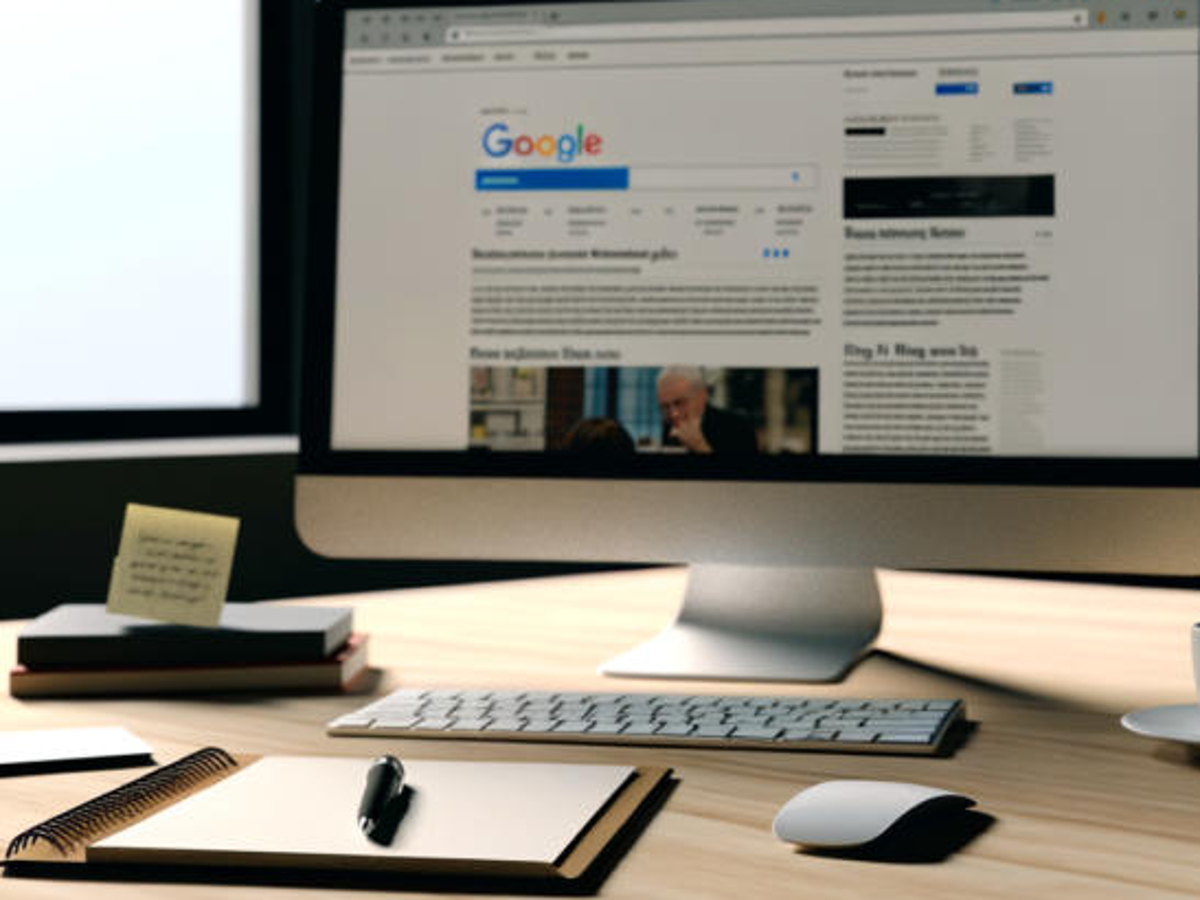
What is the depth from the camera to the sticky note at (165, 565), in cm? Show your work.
Opposite edges: (115, 558), (229, 577)
Real size parallel to the image plane ≈ 7.1 cm
Size in the image = √((229 - 115)² + (577 - 558)²) = 116 px
Focal length ≈ 1690 px
Depth = focal length · real size / size in the image = 1690 · 7.1 / 116 = 103.4 cm
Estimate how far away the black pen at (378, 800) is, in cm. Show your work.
Opposite edges: (391, 755), (371, 835)
Real size parallel to the image plane ≈ 3.3 cm
Size in the image = √((391 - 371)² + (835 - 755)²) = 82 px
Depth = focal length · real size / size in the image = 1690 · 3.3 / 82 = 68.0 cm
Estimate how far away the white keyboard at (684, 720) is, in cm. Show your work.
Opposite edges: (351, 712), (950, 728)
Real size parallel to the image plane ≈ 31.2 cm
Size in the image = √((950 - 351)² + (728 - 712)²) = 599 px
Depth = focal length · real size / size in the image = 1690 · 31.2 / 599 = 88.0 cm
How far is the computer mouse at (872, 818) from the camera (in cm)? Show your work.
Opposite edges: (782, 806), (972, 806)
Real size parallel to the image plane ≈ 7.4 cm
Size in the image = 972 - 782 = 190 px
Depth = focal length · real size / size in the image = 1690 · 7.4 / 190 = 65.8 cm
